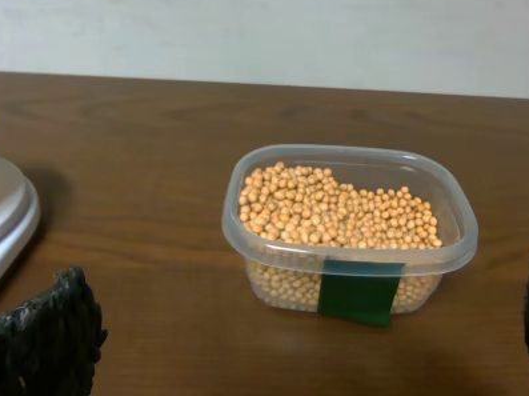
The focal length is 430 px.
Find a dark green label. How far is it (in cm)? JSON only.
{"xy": [357, 294], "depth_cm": 27.0}
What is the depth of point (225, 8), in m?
0.566
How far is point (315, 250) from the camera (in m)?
0.243
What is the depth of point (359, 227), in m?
0.294
